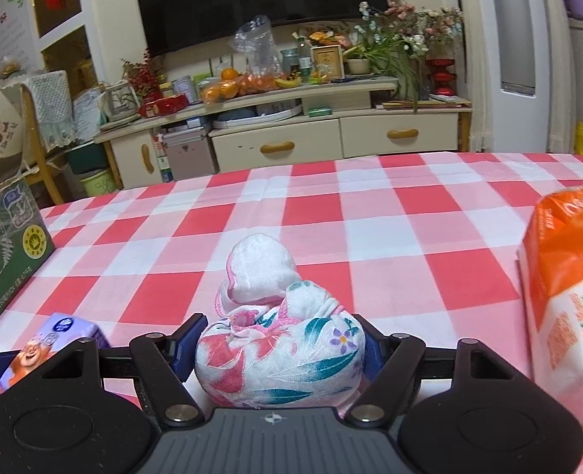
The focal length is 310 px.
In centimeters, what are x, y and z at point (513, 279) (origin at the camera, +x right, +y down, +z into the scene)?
(14.0, 2.5, 16.5)

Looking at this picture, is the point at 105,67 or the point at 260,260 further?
the point at 105,67

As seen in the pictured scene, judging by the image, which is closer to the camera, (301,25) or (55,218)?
(55,218)

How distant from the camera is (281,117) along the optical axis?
1206mm

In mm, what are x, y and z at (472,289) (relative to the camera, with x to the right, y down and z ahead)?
(108, 30, 166)

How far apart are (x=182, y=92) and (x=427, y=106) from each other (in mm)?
1024

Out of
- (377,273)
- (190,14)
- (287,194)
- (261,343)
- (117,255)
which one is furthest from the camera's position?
(190,14)

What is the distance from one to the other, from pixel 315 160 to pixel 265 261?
116.6 cm

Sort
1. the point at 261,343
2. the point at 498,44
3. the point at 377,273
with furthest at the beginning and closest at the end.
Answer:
the point at 498,44 → the point at 377,273 → the point at 261,343

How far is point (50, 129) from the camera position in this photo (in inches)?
44.88

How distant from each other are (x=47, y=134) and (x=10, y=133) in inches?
8.16

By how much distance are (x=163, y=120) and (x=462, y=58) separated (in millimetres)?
1349

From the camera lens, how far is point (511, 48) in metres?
0.846

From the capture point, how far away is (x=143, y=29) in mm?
1174

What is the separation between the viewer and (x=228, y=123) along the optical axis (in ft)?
4.028

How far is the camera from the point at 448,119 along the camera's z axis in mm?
1128

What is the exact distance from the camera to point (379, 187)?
299 mm

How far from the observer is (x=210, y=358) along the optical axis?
102mm

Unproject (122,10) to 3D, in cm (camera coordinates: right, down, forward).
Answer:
(-82.3, -115.3, 114.3)

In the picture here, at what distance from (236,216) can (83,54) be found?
174.4cm

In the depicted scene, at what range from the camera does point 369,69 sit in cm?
118.4

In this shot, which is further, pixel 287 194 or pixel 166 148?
pixel 166 148

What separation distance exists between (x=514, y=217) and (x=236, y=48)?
1.201 meters
